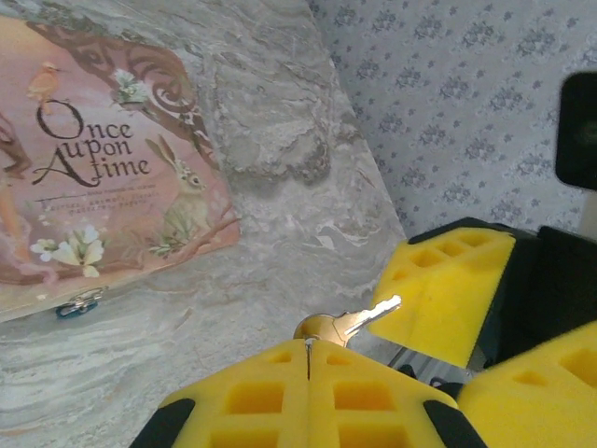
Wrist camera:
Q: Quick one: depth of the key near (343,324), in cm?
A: Approximately 9.9 cm.
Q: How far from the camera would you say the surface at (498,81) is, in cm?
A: Approximately 59.2 cm.
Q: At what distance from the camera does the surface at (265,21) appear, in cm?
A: Approximately 57.8 cm.
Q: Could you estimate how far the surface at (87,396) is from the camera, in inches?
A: Approximately 10.5 in.
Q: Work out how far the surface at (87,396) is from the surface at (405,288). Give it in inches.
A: Approximately 10.4 in.
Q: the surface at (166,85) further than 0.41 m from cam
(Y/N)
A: N.
